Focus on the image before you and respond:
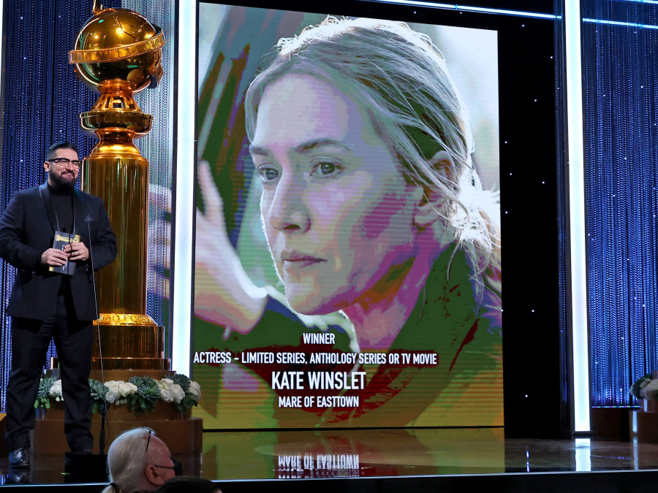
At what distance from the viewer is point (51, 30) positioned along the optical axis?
444 inches

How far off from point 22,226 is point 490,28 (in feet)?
21.9

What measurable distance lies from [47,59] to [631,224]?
4.32 meters

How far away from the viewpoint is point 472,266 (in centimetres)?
1240

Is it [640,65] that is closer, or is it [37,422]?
[37,422]

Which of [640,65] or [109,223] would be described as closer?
[109,223]

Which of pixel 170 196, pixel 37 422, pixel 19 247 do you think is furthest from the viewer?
pixel 170 196

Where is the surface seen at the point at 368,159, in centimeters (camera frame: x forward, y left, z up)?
(1223, -26, 57)

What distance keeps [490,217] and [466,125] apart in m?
0.65

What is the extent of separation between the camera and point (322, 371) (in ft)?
38.9

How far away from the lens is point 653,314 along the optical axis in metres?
13.0

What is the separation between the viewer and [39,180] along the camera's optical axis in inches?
431

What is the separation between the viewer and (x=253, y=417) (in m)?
11.6

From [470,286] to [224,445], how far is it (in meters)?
3.38

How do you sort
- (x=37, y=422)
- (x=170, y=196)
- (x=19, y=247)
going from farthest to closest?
(x=170, y=196) → (x=37, y=422) → (x=19, y=247)

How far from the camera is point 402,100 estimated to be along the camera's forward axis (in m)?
12.4

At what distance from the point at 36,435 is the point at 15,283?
1.25 metres

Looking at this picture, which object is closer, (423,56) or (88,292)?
(88,292)

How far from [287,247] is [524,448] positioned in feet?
10.3

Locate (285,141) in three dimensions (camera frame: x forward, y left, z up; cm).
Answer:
(1200, 28, 68)

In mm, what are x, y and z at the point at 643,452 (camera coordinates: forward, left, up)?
(8726, -1468, -961)

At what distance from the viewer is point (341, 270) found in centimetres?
1207

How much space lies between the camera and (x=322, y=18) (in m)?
12.3
